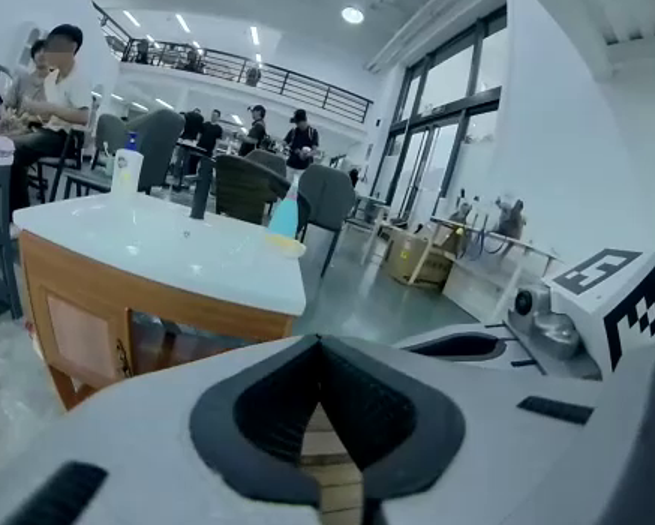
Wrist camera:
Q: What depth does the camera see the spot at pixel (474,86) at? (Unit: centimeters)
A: About 256.4 cm
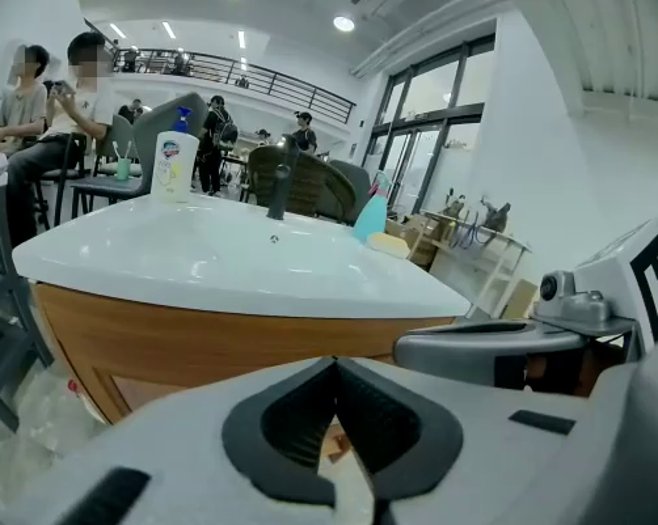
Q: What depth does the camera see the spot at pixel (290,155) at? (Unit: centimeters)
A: About 39.5 cm
